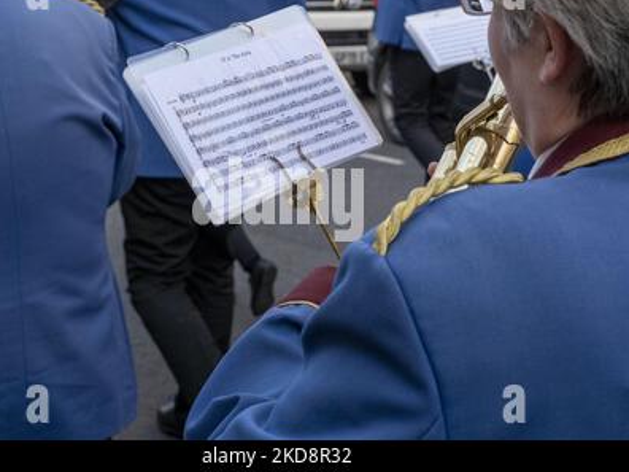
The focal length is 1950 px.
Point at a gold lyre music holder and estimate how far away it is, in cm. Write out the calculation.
Position in the image: (308, 194)
Edges: (297, 147), (339, 259)
Size in pixels = √((339 − 297)² + (259 − 147)²) = 120 px
Physical size ≈ 11.9 cm
Depth = focal length × physical size ÷ size in pixels = 1950 × 11.9 ÷ 120 = 193.4 cm
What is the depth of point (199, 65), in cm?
198.3
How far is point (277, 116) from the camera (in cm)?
195.7
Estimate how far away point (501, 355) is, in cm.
154.1
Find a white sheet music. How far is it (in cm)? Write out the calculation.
Position in the image: (256, 115)
Edges: (161, 131), (358, 102)
Size in pixels = √((358 − 161)² + (131 − 102)²) = 199 px
Physical size ≈ 20.0 cm
Depth = focal length × physical size ÷ size in pixels = 1950 × 20.0 ÷ 199 = 196.0 cm
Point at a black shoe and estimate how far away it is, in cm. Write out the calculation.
Position in the image: (262, 286)
Edges: (259, 315), (264, 259)
Size in pixels = √((264 − 259)² + (315 − 259)²) = 56 px
Physical size ≈ 11.5 cm
Depth = focal length × physical size ÷ size in pixels = 1950 × 11.5 ÷ 56 = 400.4 cm
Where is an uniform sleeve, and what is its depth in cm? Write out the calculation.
Position in the image: (328, 371)
Edges: (191, 415), (420, 336)
Size in pixels = √((420 − 191)² + (415 − 336)²) = 242 px
Physical size ≈ 19.6 cm
Depth = focal length × physical size ÷ size in pixels = 1950 × 19.6 ÷ 242 = 157.9 cm
